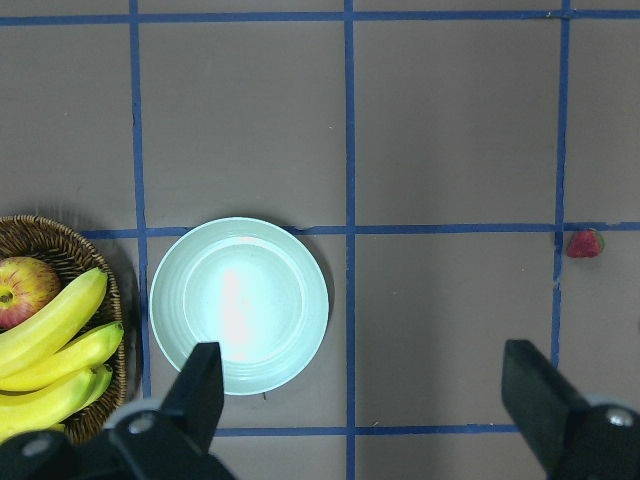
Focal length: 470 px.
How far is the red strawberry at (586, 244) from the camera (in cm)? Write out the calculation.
Actual span ≈ 2.9 cm
Opposite edges: (586, 230), (586, 256)
Apparent span = 256 - 230 = 26 px
Depth = focal length × actual span / apparent span = 470 × 2.9 / 26 = 52.4 cm
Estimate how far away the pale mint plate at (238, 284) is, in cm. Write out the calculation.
Actual span ≈ 19.8 cm
Opposite edges: (159, 265), (320, 342)
Apparent span = √((320 - 159)² + (342 - 265)²) = 178 px
Depth = focal length × actual span / apparent span = 470 × 19.8 / 178 = 52.3 cm
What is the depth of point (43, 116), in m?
0.523
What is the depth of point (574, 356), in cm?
54.7
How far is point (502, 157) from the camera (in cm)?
52.8
